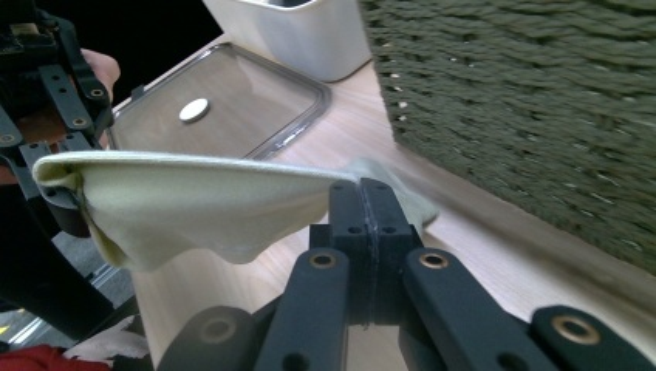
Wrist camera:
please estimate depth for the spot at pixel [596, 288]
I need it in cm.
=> roughly 13.7 cm
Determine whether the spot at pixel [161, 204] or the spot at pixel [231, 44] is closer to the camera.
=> the spot at pixel [161, 204]
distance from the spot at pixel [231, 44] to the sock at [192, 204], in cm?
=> roughly 41.7 cm
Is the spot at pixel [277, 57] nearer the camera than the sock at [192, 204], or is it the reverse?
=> the sock at [192, 204]
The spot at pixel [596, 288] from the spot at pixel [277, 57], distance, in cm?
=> roughly 33.6 cm
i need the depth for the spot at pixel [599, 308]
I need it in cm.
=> roughly 13.2 cm
